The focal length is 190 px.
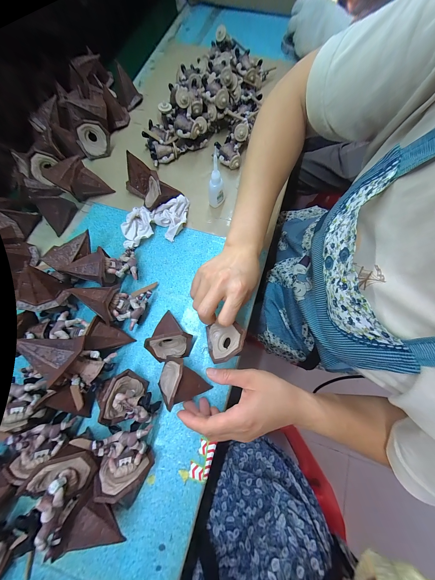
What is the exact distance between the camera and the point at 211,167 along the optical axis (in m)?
0.417

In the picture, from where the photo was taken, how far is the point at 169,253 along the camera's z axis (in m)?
0.352

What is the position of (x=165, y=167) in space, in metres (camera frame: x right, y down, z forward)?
(-0.112, -0.260, 0.412)

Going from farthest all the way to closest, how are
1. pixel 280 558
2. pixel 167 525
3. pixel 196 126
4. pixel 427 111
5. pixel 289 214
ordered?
pixel 289 214 > pixel 196 126 > pixel 280 558 > pixel 167 525 > pixel 427 111

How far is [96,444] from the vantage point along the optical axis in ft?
0.707

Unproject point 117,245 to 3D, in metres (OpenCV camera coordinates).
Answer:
(-0.185, -0.083, 0.359)

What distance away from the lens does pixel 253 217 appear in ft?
0.865

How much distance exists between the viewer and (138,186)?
37.4 centimetres

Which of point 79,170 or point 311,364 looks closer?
point 79,170

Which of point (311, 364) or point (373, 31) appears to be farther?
point (311, 364)

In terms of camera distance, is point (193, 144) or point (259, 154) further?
point (193, 144)

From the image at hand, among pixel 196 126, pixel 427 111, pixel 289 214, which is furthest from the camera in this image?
pixel 289 214

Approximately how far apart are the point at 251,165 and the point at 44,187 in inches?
15.79

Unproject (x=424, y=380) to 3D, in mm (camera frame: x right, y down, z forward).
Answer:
(165, 72, 154)

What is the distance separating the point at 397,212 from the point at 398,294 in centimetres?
7.8

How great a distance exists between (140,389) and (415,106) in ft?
1.422

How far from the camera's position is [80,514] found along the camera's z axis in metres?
0.209

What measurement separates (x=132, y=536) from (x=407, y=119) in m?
0.550

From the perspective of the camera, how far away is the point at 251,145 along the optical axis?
10.71 inches

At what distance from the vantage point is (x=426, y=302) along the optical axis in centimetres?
15.7

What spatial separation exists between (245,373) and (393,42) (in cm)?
34.2

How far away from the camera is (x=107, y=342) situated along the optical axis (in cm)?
28.1

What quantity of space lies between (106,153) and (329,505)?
3.127ft
